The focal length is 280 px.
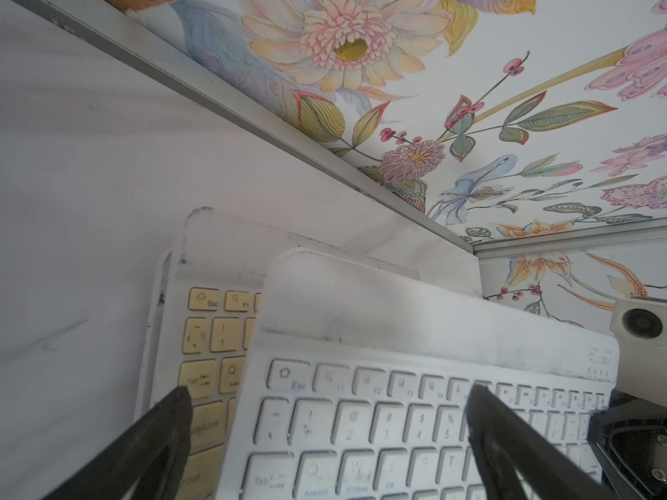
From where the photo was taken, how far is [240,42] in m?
0.19

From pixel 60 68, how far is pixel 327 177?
0.18 m

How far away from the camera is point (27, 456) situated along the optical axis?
104 millimetres

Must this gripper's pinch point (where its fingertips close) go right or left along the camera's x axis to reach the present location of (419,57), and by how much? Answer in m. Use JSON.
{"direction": "right", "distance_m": 0.067}

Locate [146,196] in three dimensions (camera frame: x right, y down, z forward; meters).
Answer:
(-0.098, -0.026, 0.145)

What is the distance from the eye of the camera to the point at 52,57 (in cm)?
12.2

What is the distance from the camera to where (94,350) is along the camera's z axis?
0.401ft

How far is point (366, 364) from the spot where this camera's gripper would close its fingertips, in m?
0.02

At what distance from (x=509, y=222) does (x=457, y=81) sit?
44.7 centimetres

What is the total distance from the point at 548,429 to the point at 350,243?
0.19 meters

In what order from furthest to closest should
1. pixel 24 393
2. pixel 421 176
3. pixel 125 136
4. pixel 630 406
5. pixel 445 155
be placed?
pixel 421 176, pixel 445 155, pixel 630 406, pixel 125 136, pixel 24 393

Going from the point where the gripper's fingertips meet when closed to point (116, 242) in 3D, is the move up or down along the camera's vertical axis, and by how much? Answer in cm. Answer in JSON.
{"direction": "up", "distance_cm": 5.2}

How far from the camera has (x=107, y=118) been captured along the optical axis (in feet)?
0.45

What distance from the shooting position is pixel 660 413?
0.607 ft

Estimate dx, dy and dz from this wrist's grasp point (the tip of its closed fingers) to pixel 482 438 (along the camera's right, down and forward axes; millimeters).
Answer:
(47, 6, -8)

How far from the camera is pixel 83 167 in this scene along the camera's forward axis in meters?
0.13

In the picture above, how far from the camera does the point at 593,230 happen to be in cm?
58.3

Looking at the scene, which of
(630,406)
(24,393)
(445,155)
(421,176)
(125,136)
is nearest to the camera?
(24,393)

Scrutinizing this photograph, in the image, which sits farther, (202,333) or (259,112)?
(259,112)

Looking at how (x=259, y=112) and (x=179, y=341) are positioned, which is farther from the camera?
(x=259, y=112)

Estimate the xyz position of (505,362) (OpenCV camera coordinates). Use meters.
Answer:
(0.085, 0.052, 0.141)

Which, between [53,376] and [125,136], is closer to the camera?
[53,376]

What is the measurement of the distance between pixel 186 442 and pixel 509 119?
35.9 cm

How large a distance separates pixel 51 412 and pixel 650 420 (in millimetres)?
325

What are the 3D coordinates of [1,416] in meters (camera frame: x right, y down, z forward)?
(-0.120, 0.056, 0.101)

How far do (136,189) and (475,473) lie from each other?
0.682 ft

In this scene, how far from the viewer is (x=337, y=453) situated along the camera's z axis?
0.10m
